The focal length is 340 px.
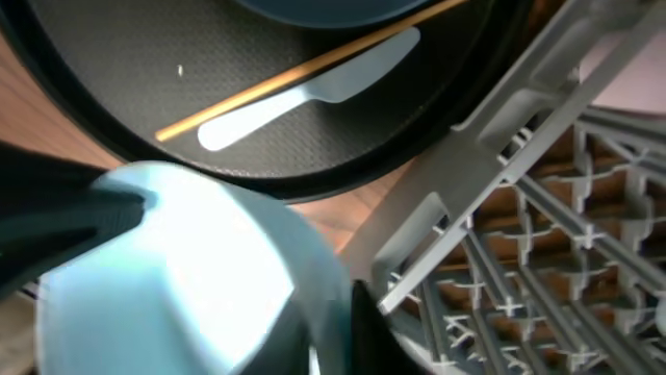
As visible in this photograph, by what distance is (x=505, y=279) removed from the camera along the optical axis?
0.645ft

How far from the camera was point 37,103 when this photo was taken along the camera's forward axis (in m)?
0.269

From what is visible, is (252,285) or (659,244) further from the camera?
(659,244)

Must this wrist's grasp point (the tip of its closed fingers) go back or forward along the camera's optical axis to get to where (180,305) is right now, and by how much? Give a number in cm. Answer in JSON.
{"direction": "forward", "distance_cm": 4.5}

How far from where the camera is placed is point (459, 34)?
0.708 ft

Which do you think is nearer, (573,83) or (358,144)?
(573,83)

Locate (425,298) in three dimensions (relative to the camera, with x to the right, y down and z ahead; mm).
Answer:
(71, 84, 251)

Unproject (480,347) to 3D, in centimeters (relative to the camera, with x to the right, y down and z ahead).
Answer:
(11.2, 12.1, 25.1)

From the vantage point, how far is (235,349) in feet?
0.445

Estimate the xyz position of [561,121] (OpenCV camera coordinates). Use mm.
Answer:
(96, -27, 139)

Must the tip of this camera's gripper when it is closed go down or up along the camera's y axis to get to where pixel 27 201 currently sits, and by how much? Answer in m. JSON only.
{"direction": "up", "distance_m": 0.031}

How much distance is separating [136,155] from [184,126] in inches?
1.75

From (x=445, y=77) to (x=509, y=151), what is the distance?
0.086 m

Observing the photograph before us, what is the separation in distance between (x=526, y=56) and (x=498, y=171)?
0.080 m

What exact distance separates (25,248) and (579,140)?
28.8cm

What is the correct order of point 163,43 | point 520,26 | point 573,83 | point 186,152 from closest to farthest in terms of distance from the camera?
1. point 573,83
2. point 520,26
3. point 163,43
4. point 186,152

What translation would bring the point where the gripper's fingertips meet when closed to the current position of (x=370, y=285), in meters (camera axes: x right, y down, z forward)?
(0.025, 0.025, 0.109)

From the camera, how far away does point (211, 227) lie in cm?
13.1

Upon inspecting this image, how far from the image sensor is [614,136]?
185mm

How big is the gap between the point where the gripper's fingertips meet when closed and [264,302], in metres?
0.047

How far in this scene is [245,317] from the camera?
0.444ft

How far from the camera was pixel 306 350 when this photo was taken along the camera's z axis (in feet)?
0.228

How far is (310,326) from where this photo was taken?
7.3cm

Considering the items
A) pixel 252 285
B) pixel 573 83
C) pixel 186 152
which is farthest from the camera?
pixel 186 152

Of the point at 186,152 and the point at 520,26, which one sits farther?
the point at 186,152

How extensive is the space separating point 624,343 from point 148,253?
1.131 feet

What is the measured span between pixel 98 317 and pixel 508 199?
257 millimetres
